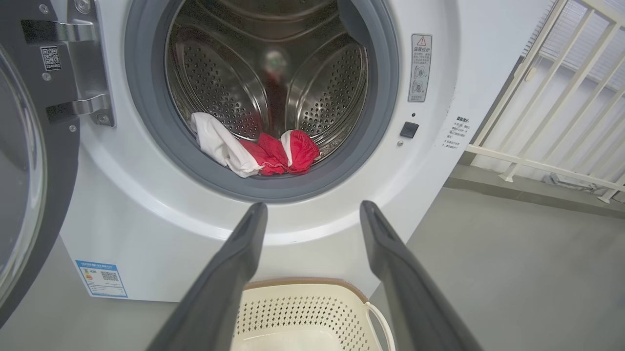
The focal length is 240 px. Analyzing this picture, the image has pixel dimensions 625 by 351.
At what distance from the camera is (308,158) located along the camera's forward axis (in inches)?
16.50

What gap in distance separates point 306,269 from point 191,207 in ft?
0.797

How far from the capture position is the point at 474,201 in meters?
1.215

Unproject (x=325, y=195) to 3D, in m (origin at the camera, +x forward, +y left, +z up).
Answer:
(0.399, -0.024, -0.042)

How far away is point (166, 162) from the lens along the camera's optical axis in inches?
13.07

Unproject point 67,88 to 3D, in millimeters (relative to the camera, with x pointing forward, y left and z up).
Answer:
(223, 245, 83)

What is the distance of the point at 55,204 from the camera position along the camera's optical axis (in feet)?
0.807

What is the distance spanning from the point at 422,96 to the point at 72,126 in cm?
41.9

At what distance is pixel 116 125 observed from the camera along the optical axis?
0.295m

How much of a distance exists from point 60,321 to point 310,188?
1.753 feet

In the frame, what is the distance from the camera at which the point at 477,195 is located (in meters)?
1.276

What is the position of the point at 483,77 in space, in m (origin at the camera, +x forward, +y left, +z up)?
(0.298, -0.222, 0.121)

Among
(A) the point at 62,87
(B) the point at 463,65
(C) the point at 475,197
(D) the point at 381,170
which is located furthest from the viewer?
(C) the point at 475,197

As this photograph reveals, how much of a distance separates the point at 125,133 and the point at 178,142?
6.4 cm

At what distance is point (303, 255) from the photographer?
0.441 m

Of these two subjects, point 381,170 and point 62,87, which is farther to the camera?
point 381,170

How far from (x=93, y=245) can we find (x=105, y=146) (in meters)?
0.192

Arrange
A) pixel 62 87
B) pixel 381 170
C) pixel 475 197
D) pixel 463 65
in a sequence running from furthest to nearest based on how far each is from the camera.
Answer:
pixel 475 197, pixel 381 170, pixel 463 65, pixel 62 87

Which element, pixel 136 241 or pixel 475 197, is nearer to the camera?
pixel 136 241

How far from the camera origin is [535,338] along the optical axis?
0.614m

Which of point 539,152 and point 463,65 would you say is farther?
point 539,152

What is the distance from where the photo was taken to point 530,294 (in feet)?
2.479

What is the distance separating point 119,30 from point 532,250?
1435 millimetres
